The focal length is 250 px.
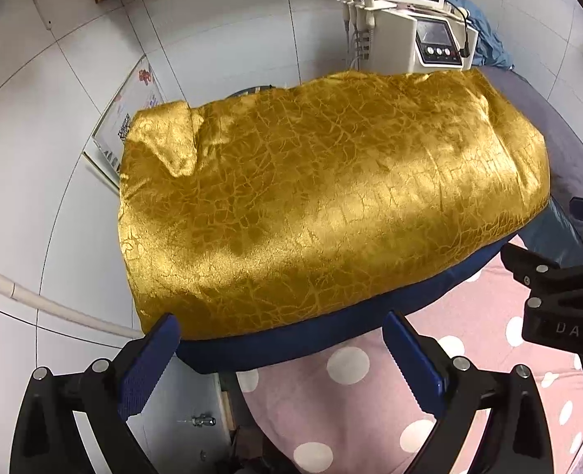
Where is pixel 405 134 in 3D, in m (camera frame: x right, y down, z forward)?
(0.110, -0.097, 0.211)

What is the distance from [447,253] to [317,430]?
39.6cm

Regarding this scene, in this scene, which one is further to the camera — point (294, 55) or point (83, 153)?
point (294, 55)

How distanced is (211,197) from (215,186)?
0.043 feet

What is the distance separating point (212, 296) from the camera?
0.168 meters

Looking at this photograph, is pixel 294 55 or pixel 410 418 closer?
pixel 410 418

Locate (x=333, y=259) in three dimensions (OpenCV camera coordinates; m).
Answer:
(0.030, 0.016, 0.178)

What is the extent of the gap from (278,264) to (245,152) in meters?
0.113

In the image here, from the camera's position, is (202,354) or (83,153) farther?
(83,153)

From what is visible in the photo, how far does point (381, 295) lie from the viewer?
23.2cm

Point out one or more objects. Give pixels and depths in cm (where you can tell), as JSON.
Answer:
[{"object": "large shiny gold garment", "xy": [324, 205], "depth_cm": 18.3}, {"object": "poster board", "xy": [121, 110], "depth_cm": 61.0}, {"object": "screen", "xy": [436, 33]}]

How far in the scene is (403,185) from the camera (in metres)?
0.191

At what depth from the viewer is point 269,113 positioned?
244 mm

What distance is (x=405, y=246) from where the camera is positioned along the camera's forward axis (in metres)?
0.189

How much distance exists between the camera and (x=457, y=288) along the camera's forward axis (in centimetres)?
46.0

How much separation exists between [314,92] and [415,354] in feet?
0.919

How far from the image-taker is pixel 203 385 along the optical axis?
90.8cm

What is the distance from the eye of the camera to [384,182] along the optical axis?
0.190 meters
